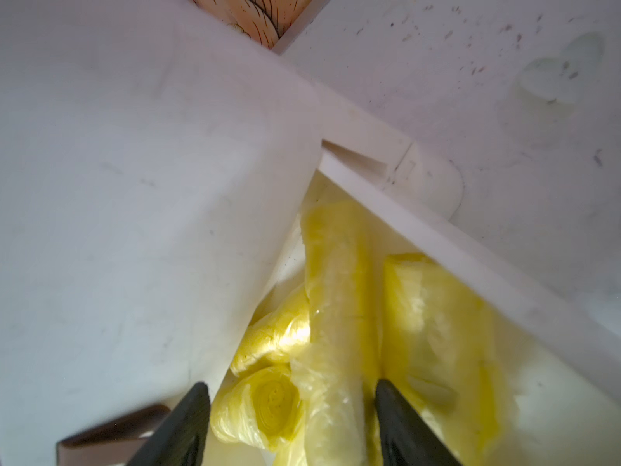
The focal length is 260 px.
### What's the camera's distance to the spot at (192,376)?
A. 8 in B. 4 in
B.

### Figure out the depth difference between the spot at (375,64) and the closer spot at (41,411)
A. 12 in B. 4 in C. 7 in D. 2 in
C.

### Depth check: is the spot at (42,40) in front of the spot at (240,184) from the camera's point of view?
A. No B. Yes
B.

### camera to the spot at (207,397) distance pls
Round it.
3 in.

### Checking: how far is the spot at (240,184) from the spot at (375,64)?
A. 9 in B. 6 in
A.

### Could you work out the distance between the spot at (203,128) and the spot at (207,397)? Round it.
3 in.

